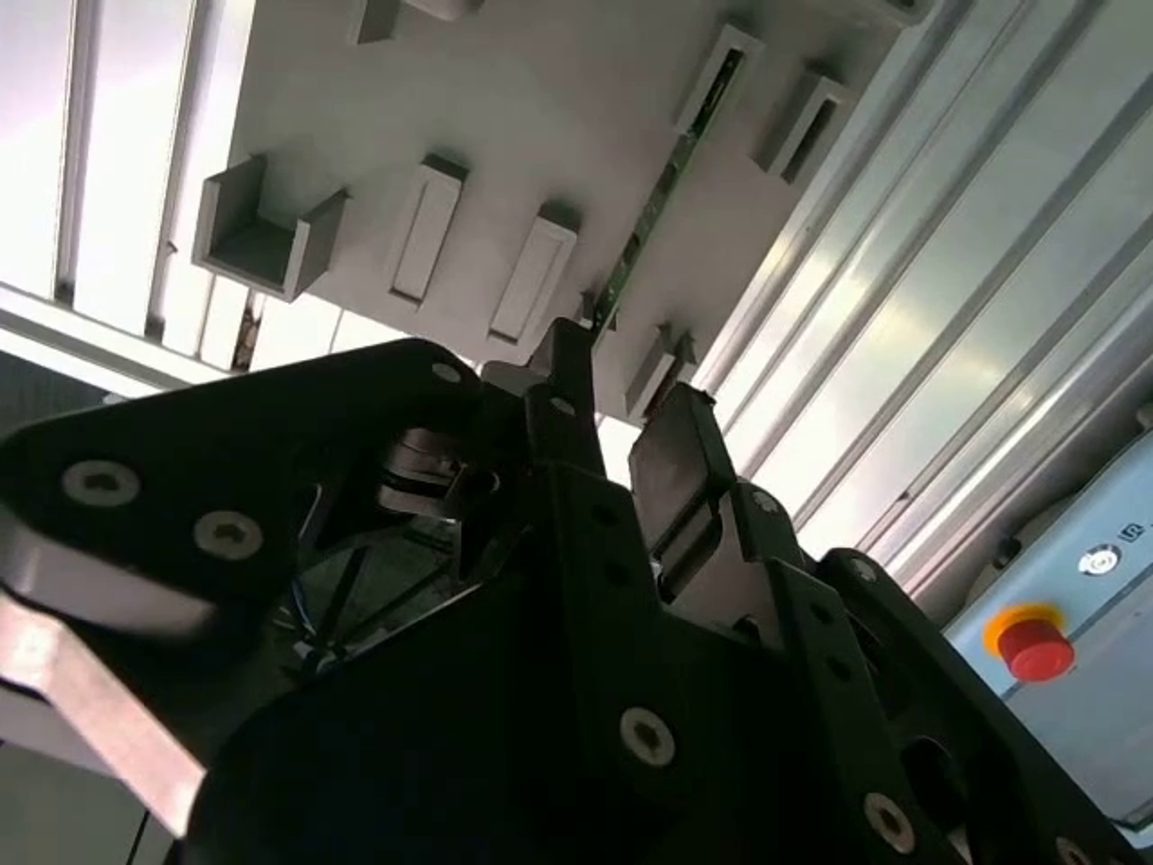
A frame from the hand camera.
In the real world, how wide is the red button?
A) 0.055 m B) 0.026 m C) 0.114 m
B) 0.026 m
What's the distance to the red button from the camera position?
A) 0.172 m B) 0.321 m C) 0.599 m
B) 0.321 m
